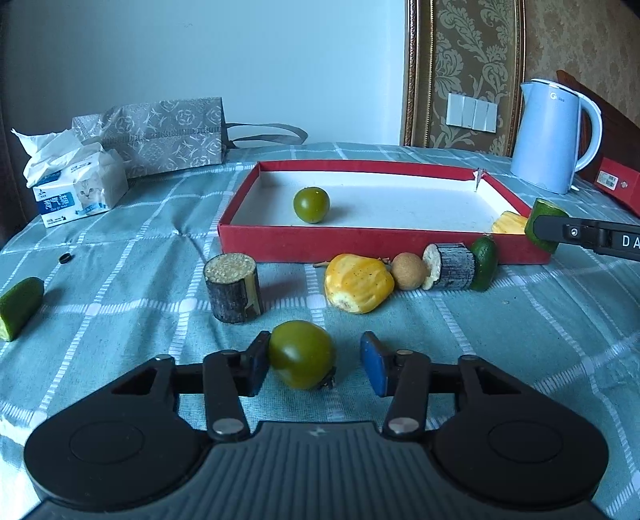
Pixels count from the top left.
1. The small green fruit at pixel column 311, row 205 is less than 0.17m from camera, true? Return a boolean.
false
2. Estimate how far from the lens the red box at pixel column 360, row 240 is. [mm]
218mm
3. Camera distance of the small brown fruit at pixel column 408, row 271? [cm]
20.2cm
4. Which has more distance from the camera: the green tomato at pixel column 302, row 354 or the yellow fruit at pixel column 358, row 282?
the yellow fruit
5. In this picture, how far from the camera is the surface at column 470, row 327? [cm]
18.1cm
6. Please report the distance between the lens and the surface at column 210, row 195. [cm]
35.8cm
